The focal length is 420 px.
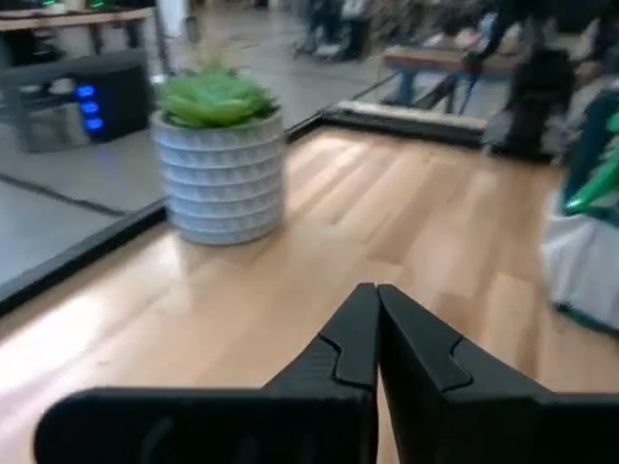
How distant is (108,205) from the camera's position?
8.327 feet

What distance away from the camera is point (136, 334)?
1.201 ft

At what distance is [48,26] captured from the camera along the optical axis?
2.784 meters

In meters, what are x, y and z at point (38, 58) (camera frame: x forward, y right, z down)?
(2.930, -1.829, -1.172)

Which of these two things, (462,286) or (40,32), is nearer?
(462,286)

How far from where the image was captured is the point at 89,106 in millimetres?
3126

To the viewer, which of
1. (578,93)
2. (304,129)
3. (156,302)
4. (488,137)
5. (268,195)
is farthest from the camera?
(304,129)

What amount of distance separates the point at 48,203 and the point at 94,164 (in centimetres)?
61.2

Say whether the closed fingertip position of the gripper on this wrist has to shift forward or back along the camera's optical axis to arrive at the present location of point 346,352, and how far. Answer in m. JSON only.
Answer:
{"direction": "back", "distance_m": 0.040}

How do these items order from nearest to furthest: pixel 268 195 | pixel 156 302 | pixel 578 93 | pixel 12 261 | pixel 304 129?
pixel 156 302
pixel 268 195
pixel 578 93
pixel 304 129
pixel 12 261

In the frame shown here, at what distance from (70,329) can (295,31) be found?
5.183 m

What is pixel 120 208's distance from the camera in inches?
98.51

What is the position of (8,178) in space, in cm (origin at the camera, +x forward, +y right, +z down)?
(296.9, -205.3, -36.5)

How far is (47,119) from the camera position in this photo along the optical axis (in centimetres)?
336.3

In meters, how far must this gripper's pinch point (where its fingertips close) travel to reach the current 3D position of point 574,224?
0.293

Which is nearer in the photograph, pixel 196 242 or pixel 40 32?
pixel 196 242

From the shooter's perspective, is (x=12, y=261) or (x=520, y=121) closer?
(x=520, y=121)

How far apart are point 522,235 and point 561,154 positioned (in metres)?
0.254

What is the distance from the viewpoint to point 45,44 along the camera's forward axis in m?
2.941

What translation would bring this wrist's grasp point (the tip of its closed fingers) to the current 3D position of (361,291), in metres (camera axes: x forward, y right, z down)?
(-0.010, -0.005, -0.006)

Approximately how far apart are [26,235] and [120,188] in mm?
619

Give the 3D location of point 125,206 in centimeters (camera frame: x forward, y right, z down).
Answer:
(250.8, -106.9, -14.6)

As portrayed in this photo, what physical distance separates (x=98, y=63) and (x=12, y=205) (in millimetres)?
1222

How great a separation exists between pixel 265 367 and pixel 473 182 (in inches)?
18.66

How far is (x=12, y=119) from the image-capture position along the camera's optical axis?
10.213ft

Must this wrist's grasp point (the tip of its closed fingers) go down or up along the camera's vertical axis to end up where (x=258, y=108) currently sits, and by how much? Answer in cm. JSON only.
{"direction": "up", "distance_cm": 14.9}

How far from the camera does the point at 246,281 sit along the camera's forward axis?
16.96 inches
